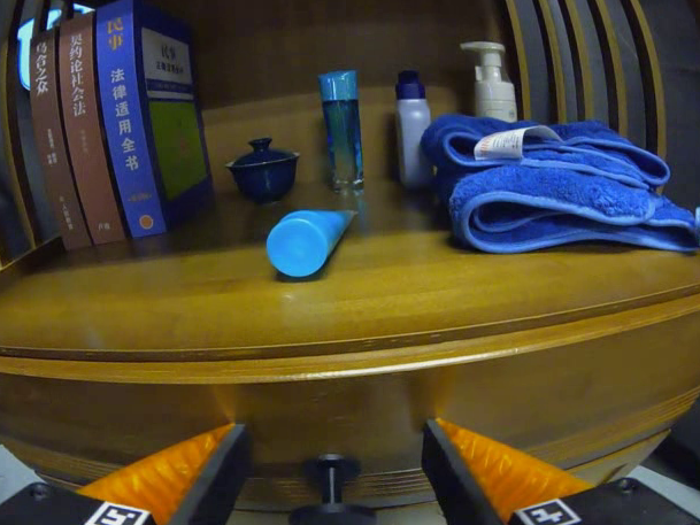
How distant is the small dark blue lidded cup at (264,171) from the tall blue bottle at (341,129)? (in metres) 0.090
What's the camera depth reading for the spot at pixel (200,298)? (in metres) 0.179
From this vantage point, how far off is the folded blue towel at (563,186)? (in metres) 0.171
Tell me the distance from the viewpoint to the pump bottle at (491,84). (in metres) 0.331
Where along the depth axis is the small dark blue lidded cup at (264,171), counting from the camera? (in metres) 0.345
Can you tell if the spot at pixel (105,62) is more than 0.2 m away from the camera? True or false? true
